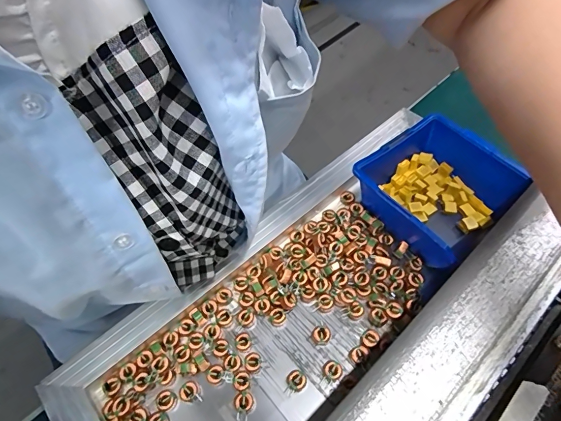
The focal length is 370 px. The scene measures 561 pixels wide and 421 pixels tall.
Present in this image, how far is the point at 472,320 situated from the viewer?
0.698 ft

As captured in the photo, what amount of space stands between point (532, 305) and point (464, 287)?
0.040 m

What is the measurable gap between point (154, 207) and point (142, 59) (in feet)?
0.268

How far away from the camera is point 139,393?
30.2cm

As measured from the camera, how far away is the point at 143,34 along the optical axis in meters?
0.155

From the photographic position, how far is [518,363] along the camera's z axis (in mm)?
209

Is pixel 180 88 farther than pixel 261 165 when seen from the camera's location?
No

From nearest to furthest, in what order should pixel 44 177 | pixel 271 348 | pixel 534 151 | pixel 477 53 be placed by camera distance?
pixel 44 177 → pixel 534 151 → pixel 477 53 → pixel 271 348

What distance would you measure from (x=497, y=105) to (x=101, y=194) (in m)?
0.228

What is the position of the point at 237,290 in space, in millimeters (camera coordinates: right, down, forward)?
(-40, 75, 348)

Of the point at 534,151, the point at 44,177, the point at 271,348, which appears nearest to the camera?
the point at 44,177

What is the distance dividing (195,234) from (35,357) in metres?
1.091

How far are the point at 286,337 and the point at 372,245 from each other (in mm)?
120

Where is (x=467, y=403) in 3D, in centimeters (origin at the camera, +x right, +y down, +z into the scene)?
(9.8, 10.1, 19.4)

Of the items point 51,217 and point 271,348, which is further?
point 271,348

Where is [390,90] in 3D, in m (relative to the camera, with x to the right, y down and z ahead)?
(0.427, -0.465, 1.443)

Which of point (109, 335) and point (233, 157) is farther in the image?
point (109, 335)

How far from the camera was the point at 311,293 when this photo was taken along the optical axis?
1.116ft

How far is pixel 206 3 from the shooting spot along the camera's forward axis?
0.525 feet

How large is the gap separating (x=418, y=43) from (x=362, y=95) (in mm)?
458

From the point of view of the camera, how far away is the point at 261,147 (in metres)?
0.212

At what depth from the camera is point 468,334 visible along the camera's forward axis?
0.684ft

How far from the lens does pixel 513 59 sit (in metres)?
0.206
